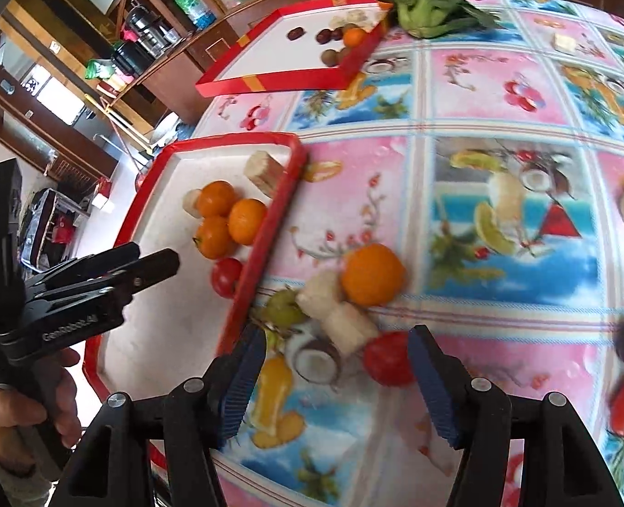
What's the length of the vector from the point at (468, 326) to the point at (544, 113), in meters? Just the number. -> 0.196
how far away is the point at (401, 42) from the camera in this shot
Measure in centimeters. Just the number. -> 26.4
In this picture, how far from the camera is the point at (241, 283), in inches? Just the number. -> 7.2
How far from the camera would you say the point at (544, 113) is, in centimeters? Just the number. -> 15.6
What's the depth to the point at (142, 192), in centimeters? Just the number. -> 29.3
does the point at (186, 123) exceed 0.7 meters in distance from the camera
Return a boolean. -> True
